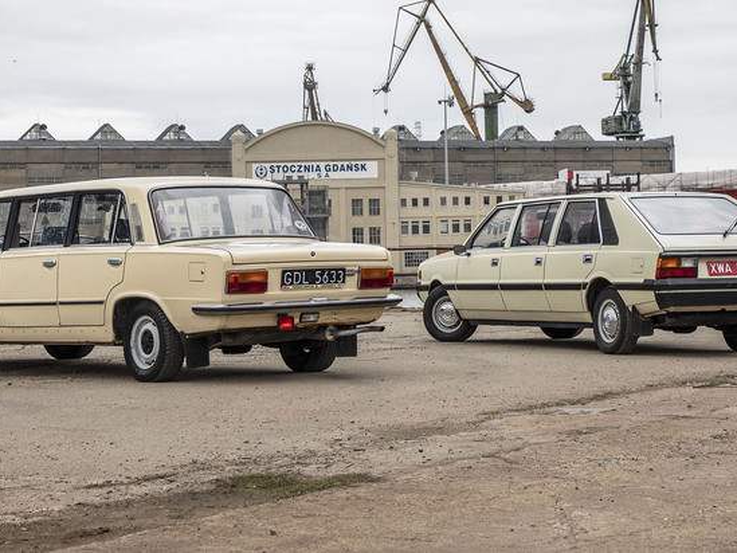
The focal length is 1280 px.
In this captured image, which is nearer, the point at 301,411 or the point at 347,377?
the point at 301,411

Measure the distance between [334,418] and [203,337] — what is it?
244 cm

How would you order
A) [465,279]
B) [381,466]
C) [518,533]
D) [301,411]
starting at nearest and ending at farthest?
[518,533]
[381,466]
[301,411]
[465,279]

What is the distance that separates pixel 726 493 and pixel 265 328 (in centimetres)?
512

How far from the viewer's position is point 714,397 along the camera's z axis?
8.00 metres

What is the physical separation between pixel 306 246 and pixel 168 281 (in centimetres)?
109

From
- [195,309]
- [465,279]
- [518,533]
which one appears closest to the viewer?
[518,533]

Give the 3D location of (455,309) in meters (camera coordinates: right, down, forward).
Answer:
(0.97, 0.36, 14.17)

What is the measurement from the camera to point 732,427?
656 cm

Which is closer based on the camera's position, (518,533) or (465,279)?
(518,533)

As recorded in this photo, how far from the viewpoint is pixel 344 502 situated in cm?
475

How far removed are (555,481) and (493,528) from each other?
2.97ft

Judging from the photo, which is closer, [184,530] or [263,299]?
[184,530]

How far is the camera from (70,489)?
516cm

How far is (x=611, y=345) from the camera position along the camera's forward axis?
11.9 m

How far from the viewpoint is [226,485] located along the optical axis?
519 cm

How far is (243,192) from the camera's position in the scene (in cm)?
1029

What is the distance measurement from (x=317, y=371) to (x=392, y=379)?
103 centimetres

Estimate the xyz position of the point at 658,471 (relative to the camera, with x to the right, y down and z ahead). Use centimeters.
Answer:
(120, 81, 528)

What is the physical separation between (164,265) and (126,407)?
173 cm

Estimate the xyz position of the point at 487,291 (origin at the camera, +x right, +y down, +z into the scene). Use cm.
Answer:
(126, 16, 1350)

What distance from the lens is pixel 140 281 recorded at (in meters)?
9.64

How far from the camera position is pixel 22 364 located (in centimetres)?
1206
